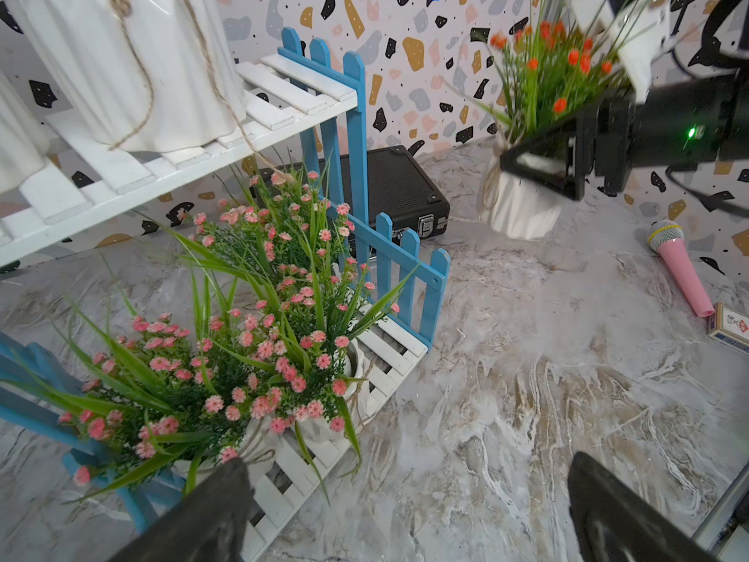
**Question:** fingers -> the neighbour pot at [100, 57]: lateral, vertical, depth?
**Answer:** To bring the fingertips to the neighbour pot at [100, 57], the gripper must move 0.142m to the left, 0.113m up and 0.113m forward.

